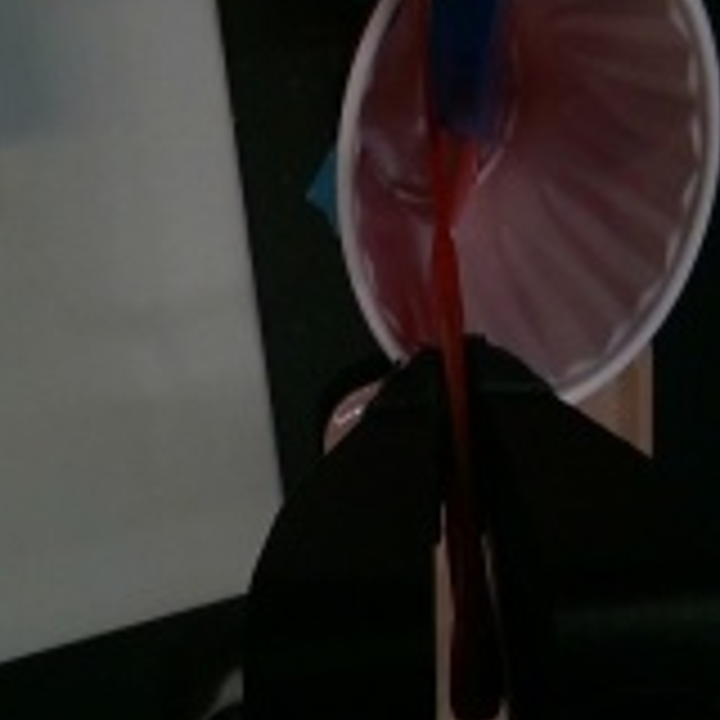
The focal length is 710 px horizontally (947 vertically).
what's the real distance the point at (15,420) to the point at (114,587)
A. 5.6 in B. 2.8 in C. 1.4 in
B
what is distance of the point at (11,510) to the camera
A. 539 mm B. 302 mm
B
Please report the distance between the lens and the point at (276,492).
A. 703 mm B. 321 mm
B
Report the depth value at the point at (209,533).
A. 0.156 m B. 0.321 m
B
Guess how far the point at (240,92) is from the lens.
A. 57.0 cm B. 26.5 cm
B
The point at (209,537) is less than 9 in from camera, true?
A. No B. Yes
A
